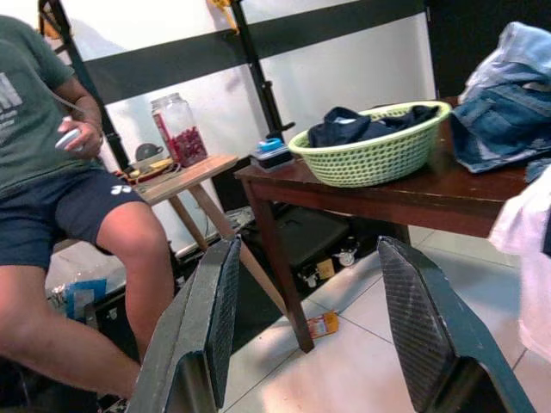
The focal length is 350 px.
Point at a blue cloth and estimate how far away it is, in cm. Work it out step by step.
Location: (502, 128)
Endpoints: (492, 87), (513, 161)
Span in pixels = √((513 − 492)² + (161 − 87)²) = 77 px
Actual span ≈ 10.6 cm
Distance = focal length × actual span / span in pixels = 350 × 10.6 / 77 = 48.2 cm
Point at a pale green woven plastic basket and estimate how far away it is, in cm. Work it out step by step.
Location: (381, 159)
Endpoints: (308, 165), (437, 128)
Span in pixels = √((437 − 308)² + (165 − 128)²) = 134 px
Actual span ≈ 21.7 cm
Distance = focal length × actual span / span in pixels = 350 × 21.7 / 134 = 56.7 cm
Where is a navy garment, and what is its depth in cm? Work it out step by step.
Location: (345, 126)
Endpoints: (309, 130), (437, 112)
Span in pixels = √((437 − 309)² + (130 − 112)²) = 129 px
Actual span ≈ 23.2 cm
Distance = focal length × actual span / span in pixels = 350 × 23.2 / 129 = 62.9 cm
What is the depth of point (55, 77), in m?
0.929
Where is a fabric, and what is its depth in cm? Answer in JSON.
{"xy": [67, 204], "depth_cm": 83.3}
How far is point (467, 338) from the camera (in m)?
0.069
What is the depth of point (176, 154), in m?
1.151
